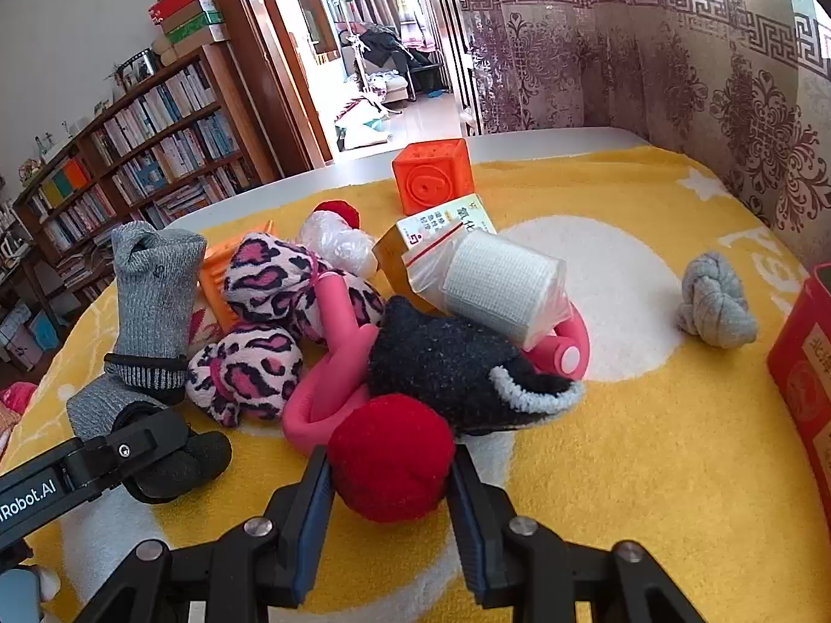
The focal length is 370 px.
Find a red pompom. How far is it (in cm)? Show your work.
Location: (390, 454)
Opposite edges: (337, 427), (444, 490)
Apparent size = sqrt((444 - 337)**2 + (490 - 427)**2) = 124 px
True size ~ 3.7 cm
Distance from the camera = focal length * true size / apparent size = 370 * 3.7 / 124 = 11.0 cm
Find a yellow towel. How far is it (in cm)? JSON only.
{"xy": [680, 451], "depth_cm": 11.6}
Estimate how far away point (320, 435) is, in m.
0.15
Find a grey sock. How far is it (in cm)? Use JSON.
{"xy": [154, 265], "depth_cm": 15.1}
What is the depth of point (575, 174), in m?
0.29
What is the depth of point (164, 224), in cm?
153.4
